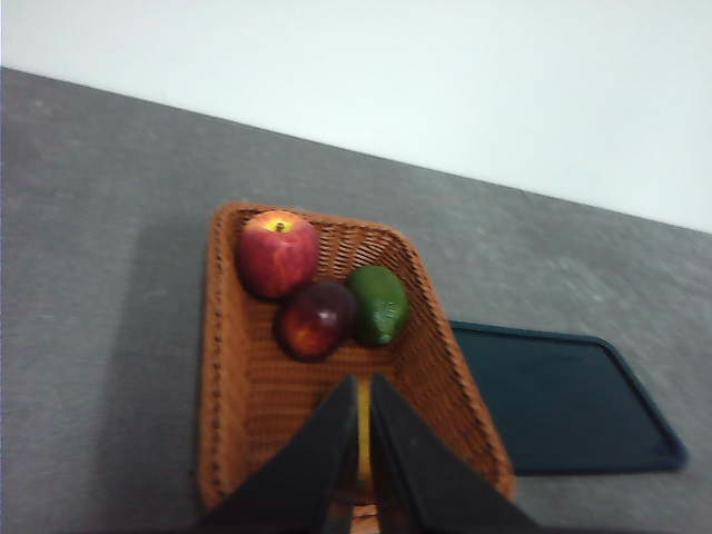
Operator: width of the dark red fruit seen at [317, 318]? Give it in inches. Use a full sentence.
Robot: From the image, the width of the dark red fruit seen at [317, 318] is estimated at 3 inches.
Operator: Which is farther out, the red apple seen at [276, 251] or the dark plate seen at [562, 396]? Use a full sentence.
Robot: Of the red apple seen at [276, 251] and the dark plate seen at [562, 396], the camera is farther from the dark plate.
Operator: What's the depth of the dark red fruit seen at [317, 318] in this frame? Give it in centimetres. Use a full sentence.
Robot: The dark red fruit seen at [317, 318] sits 38 centimetres from the camera.
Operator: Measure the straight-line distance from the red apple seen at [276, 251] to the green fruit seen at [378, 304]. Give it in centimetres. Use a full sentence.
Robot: Measured in 3D, the distance from the red apple seen at [276, 251] to the green fruit seen at [378, 304] is 9 centimetres.
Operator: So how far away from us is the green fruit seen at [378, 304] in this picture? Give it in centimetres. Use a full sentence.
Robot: Measured from the camera, the green fruit seen at [378, 304] is 42 centimetres away.
